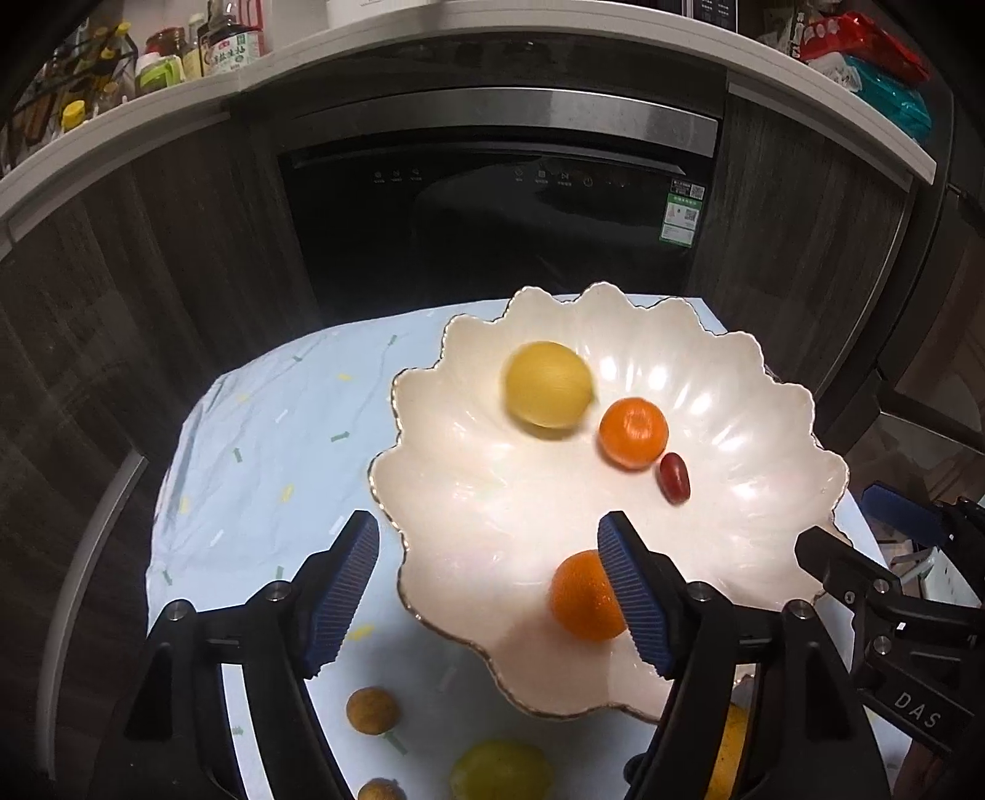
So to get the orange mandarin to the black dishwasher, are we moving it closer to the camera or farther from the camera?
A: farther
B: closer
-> A: farther
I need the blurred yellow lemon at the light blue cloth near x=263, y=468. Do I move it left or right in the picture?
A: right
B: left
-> B: left
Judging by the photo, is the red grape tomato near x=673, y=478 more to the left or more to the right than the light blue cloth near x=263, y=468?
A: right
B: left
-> A: right
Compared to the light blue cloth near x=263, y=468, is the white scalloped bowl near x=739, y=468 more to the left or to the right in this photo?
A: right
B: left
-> A: right
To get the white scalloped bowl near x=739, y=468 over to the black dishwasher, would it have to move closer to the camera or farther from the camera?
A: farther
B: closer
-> A: farther
